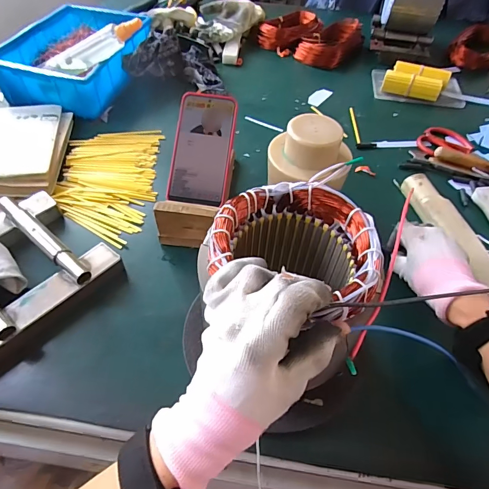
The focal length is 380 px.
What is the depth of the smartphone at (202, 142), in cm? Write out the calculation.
Edges: (211, 94), (197, 204)
Real span parallel to the image plane ≈ 15.8 cm
Span in pixels = sqrt((211 - 197)^2 + (204 - 94)^2) = 111 px
Depth = focal length * real span / span in pixels = 380 * 15.8 / 111 = 54.1 cm
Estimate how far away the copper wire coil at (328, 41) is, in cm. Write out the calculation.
Edges: (294, 58), (361, 24)
Real span parallel to the image plane ≈ 17.8 cm
Span in pixels = sqrt((361 - 294)^2 + (58 - 24)^2) = 75 px
Depth = focal length * real span / span in pixels = 380 * 17.8 / 75 = 90.2 cm
